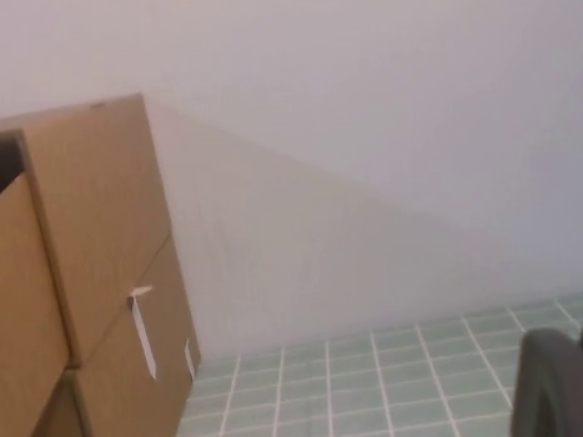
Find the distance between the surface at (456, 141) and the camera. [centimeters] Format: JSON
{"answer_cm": 74.1}
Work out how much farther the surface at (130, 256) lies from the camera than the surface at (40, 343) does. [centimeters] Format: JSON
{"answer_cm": 17.0}
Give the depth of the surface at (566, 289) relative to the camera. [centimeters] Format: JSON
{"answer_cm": 79.4}
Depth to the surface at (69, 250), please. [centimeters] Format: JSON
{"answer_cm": 45.8}
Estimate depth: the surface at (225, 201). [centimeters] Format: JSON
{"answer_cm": 75.5}
